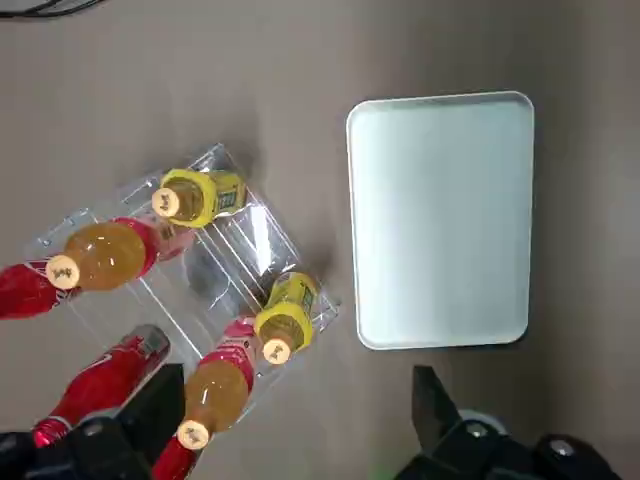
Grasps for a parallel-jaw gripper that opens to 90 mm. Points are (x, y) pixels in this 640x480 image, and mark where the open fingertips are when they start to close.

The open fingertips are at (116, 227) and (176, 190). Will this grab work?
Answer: No

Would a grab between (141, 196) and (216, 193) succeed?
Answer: Yes

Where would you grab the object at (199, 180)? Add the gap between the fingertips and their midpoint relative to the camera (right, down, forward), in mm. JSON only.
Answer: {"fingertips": [[162, 174], [167, 231]], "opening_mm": 60, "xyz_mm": [-164, -45, 407]}

